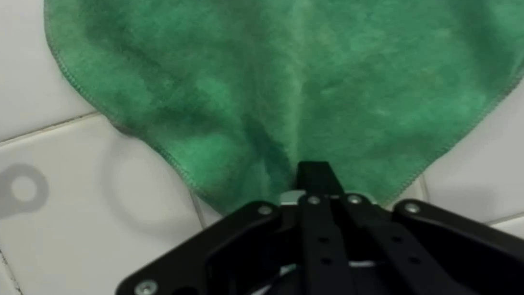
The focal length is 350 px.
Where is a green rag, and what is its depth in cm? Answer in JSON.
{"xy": [264, 67], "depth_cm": 16.1}
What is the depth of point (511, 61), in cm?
15.8
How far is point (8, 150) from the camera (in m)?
0.183
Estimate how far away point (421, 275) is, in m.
0.082
